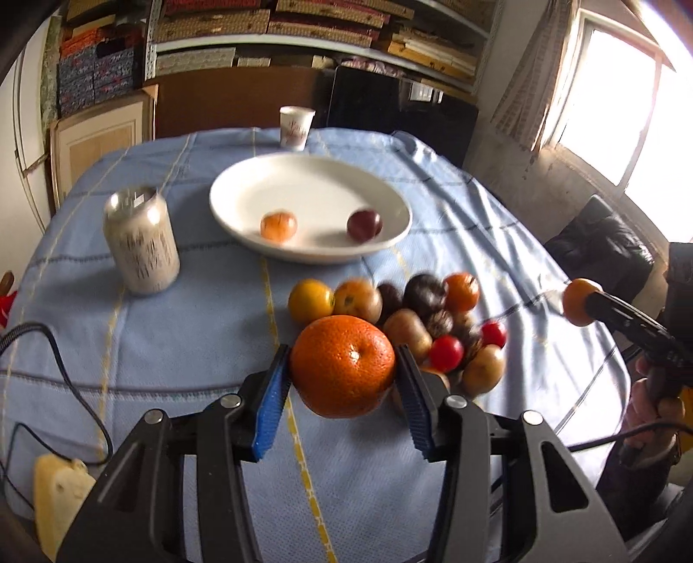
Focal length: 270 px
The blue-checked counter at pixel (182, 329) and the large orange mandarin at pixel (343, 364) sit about 0.17 meters from each other.
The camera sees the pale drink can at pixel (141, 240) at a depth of 0.17 meters.
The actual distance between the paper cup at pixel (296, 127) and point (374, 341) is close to 0.50 meters.
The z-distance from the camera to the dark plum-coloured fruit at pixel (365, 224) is 0.29 meters.
